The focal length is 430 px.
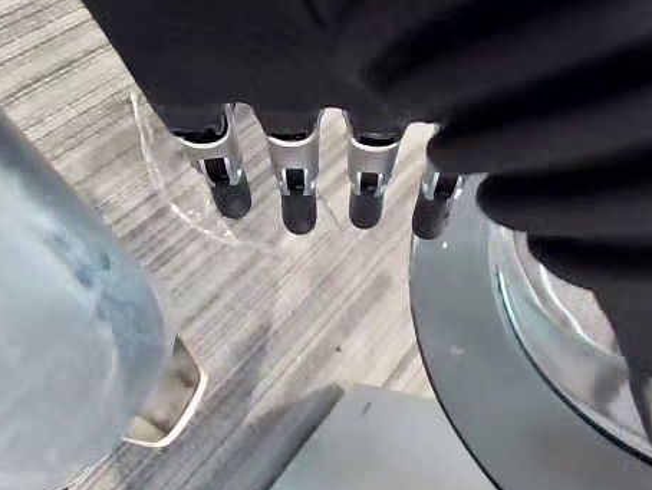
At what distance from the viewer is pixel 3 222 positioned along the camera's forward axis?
148mm

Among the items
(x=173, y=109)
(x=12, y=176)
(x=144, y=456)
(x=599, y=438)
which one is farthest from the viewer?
(x=144, y=456)

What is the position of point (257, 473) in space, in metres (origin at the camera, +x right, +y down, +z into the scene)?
(-0.080, 0.269, 0.506)

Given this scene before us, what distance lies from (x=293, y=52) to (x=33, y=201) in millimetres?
124

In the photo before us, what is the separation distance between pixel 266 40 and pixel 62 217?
12.8 centimetres

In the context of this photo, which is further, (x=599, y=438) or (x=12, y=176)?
(x=599, y=438)

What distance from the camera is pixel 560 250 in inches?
2.61

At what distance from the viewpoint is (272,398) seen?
52.4cm

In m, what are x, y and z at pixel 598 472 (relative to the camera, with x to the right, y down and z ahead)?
(0.159, 0.133, 0.230)

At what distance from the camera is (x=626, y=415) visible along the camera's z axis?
8.42 inches

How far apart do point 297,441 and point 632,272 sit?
543mm

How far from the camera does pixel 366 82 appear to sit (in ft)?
0.233

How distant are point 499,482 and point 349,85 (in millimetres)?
269

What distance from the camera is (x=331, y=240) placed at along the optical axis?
23.50 inches

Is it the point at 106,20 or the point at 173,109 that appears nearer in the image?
the point at 106,20

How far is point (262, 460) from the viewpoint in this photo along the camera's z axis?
510 mm

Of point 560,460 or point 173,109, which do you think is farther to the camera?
point 560,460

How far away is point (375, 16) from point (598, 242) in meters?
0.044

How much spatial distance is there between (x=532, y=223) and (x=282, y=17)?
49mm

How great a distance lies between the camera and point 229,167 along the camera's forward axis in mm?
153

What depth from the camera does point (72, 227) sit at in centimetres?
17.2

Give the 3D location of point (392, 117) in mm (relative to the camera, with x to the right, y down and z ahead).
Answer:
(12, -22, 75)

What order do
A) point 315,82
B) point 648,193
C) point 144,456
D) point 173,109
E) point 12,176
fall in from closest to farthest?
point 648,193, point 315,82, point 173,109, point 12,176, point 144,456
